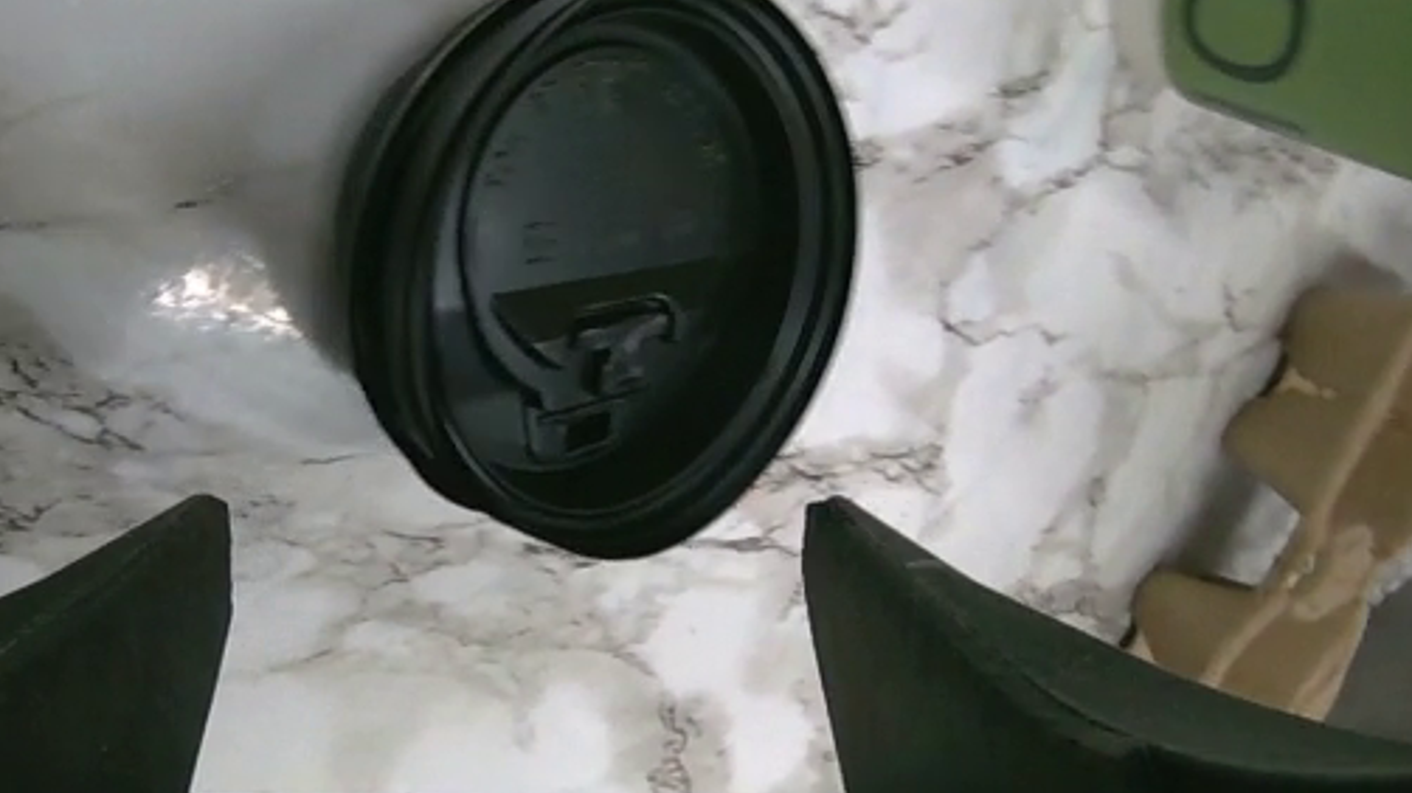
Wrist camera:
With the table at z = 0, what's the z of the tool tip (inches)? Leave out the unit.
2

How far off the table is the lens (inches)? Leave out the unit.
7

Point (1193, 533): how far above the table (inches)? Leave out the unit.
0

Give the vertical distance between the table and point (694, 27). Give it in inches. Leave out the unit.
1

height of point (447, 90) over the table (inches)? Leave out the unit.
1

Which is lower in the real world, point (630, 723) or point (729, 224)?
point (630, 723)

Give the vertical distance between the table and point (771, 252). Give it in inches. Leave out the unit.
1

